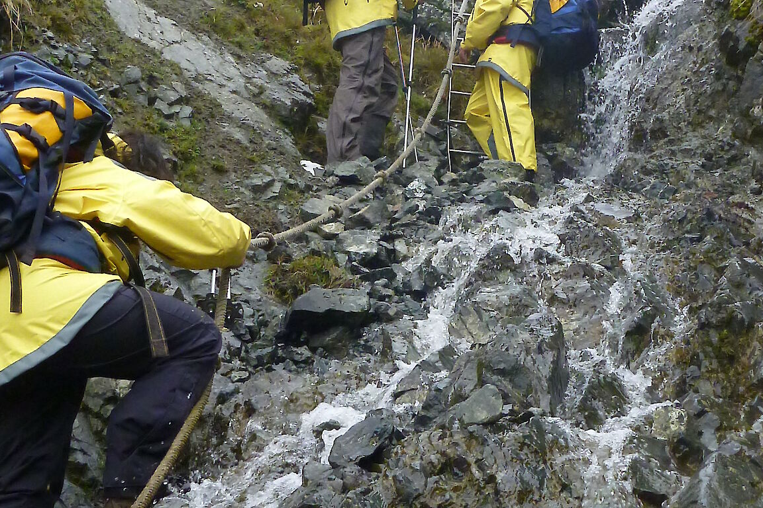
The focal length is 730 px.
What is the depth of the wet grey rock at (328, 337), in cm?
528.9
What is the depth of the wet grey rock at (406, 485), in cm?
347.3
